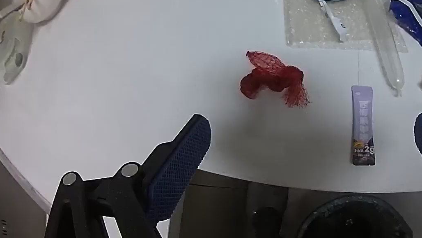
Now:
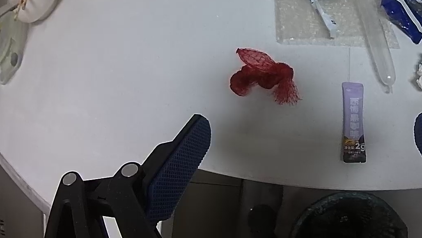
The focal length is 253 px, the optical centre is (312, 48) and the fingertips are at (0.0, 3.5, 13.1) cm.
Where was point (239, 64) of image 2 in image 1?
[250, 67]
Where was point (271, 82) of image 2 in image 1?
[281, 86]
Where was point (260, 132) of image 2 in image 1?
[269, 134]
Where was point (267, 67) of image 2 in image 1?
[277, 70]
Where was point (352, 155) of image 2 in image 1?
[361, 157]
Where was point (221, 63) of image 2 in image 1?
[229, 67]
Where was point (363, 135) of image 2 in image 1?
[373, 138]
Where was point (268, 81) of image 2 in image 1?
[278, 85]
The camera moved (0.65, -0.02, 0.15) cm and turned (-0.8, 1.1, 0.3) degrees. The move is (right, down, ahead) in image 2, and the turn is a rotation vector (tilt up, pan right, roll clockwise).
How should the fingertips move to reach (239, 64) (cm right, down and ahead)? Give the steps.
Match in image 1: (250, 67)
Lens distortion: small
Corrected for the turn = (250, 67) rotated by (0.8, -1.1, -0.3) degrees = (245, 64)
Disparity in x = 245 − 239 = 6 px, too small to triangulate
Depth by eye ≈ 31.7 cm
Right of the camera ≈ -9.3 cm
Down from the camera ≈ 2.0 cm
From the fingertips = (right, down, depth) − fingertips = (-9.3, 2.0, 31.7) − (0.0, 3.5, 13.1) = (-9.3, -1.5, 18.6) cm
Would the fingertips close on that exact spot? no
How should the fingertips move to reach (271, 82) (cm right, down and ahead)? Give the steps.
Match in image 1: (281, 86)
Lens distortion: small
Corrected for the turn = (281, 86) rotated by (0.8, -1.1, -0.3) degrees = (276, 83)
Disparity in x = 276 − 271 = 5 px, too small to triangulate
Depth by eye ≈ 29.9 cm
Right of the camera ≈ -4.9 cm
Down from the camera ≈ 4.2 cm
From the fingertips = (right, down, depth) − fingertips = (-4.9, 4.2, 29.9) − (0.0, 3.5, 13.1) = (-4.9, 0.7, 16.8) cm
Would the fingertips close on that exact spot? no
